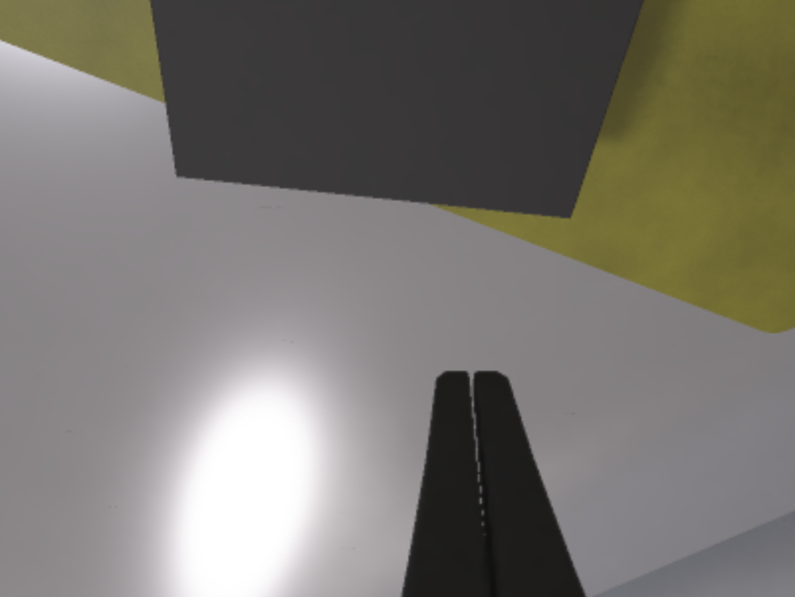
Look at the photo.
What is the remaining forward travel for the fingers to reach the box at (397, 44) (centimetres)? Just the number.
9.2
How much left-right adjustment before the fingers are lined up with the box (centimetres)?
left 1.5
The gripper needs to line up with the surface at (219, 520); what side-to-side move does that take (centimetres)?
left 15.7
